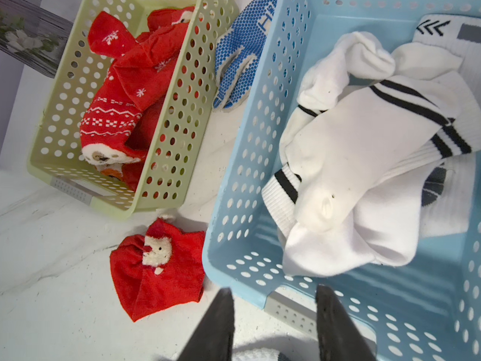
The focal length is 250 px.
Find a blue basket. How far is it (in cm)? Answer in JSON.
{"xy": [444, 309], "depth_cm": 21.7}
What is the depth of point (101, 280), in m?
0.359
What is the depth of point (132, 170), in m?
0.335
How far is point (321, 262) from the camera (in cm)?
20.4
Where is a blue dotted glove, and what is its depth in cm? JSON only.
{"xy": [240, 45], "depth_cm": 32.9}
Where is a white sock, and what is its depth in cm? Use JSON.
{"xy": [347, 148], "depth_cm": 19.9}
